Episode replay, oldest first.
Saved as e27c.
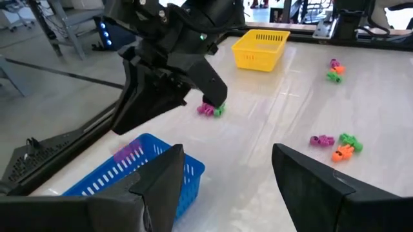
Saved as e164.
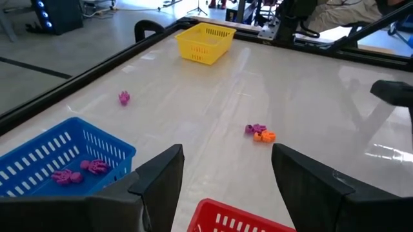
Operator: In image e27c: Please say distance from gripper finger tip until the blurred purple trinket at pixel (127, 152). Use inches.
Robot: Roughly 9 inches.
